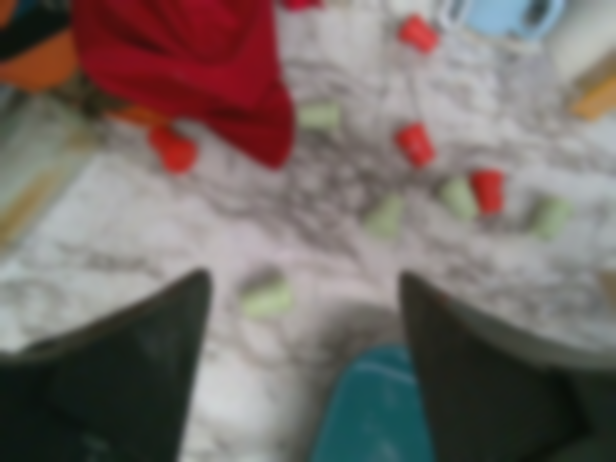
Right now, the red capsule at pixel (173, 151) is 0.248 m from the gripper tips.
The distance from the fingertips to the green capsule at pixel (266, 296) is 0.182 m.
